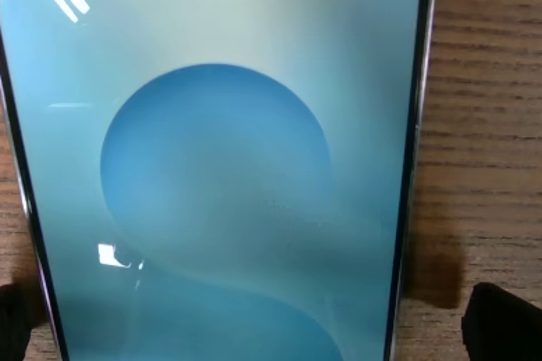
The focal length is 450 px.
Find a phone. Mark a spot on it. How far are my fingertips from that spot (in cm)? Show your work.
Where the fingertips would meet: pixel (245, 307), depth ≈ 9.5 cm
Phone: pixel (210, 22), depth ≈ 7.3 cm
Forward = object depth - fingertip depth = 7.3 - 9.5 = -2.2 cm
Right of the fingertips ≈ -0.5 cm
Down from the fingertips ≈ -5.4 cm
Straight-line distance = √(forward² + right² + down²) = √((-2.2)² + (-0.5)² + (-5.4)²) = 5.9 cm
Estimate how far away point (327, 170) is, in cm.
8.3
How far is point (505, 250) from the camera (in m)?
0.096
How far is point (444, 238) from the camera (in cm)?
9.4
